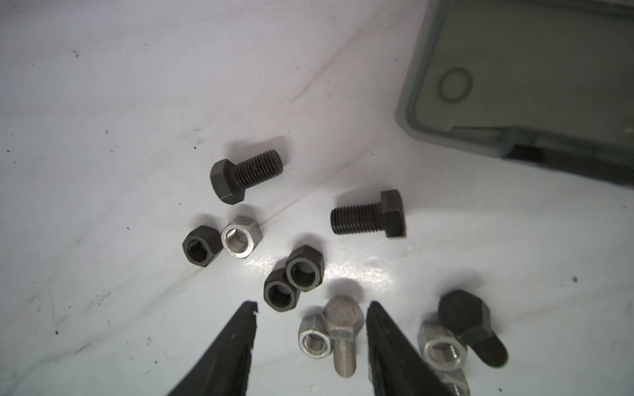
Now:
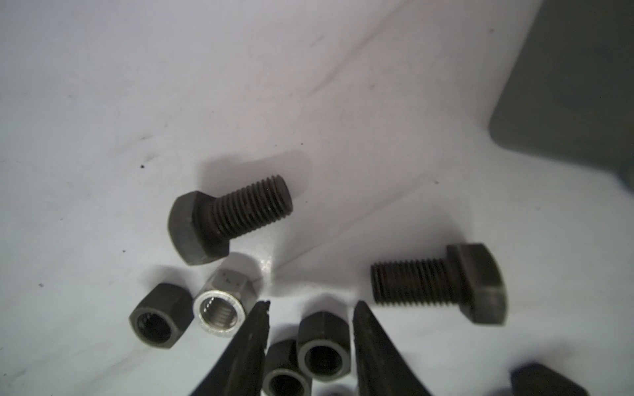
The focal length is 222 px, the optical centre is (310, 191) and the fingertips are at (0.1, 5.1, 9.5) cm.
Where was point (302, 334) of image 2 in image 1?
[290, 258]
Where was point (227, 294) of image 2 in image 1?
[242, 227]
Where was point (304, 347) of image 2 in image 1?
[289, 264]
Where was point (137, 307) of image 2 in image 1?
[187, 236]
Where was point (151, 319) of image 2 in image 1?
[195, 245]
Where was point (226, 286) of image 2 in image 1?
[242, 223]
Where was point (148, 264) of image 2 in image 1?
[194, 213]
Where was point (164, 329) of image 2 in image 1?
[202, 253]
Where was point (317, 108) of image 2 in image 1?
[297, 109]
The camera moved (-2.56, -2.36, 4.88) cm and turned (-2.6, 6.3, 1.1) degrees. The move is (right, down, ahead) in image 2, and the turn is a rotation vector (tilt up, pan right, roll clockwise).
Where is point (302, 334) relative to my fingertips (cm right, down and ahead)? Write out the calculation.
Same point in image 1: (290, 258)
Lens distortion: small
Without the rotation = (290, 258) rotated by (2.6, -6.3, -1.1) degrees = (267, 249)
Shift in y = 249 - 334 = -85 px
Pixels from centre = 249 - 191 = 58 px
Depth = (focal length * move down - pixels from centre * move ahead) / shift = (222 * (-2.36) - 58 * 4.88) / (-85) = (-523.92 - 283.04) / (-85) = -806.96 / (-85) = 9.5 cm
Right of the camera ≈ -0.3 cm
Down from the camera ≈ 5.7 cm
From the fingertips = (right, down, depth) - fingertips = (-0.3, 5.7, 9.5) - (0.1, 5.1, 9.5) = (-0.4, 0.6, 0.0) cm
Is that point where the fingertips would close? yes
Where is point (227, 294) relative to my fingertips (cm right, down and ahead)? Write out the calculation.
Same point in image 1: (242, 227)
Lens distortion: small
Without the rotation = (242, 227) rotated by (2.6, -6.3, -1.1) degrees = (215, 220)
Shift in y = 220 - 294 = -74 px
Pixels from centre = 220 - 191 = 29 px
Depth = (focal length * move down - pixels from centre * move ahead) / shift = (222 * (-2.36) - 29 * 4.88) / (-74) = (-523.92 - 141.52) / (-74) = -665.44 / (-74) = 9.0 cm
Right of the camera ≈ -3.4 cm
Down from the camera ≈ 3.9 cm
From the fingertips = (right, down, depth) - fingertips = (-3.4, 3.9, 9.0) - (0.1, 5.1, 9.5) = (-3.5, -1.2, -0.5) cm
Is that point where the fingertips would close? maybe
